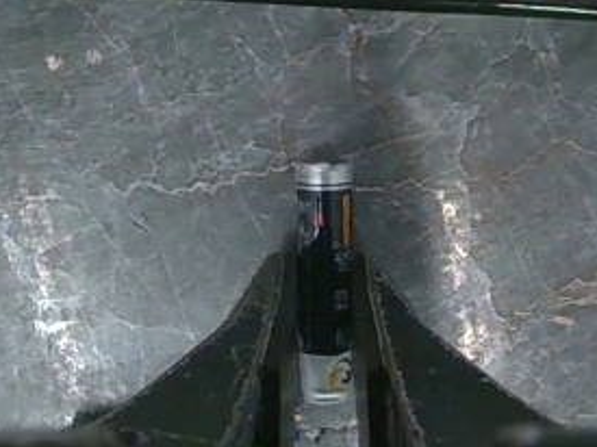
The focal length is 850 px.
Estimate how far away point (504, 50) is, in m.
0.149
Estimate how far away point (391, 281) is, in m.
0.154
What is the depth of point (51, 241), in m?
0.152
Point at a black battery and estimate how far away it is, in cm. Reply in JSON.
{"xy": [322, 183], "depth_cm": 14.4}
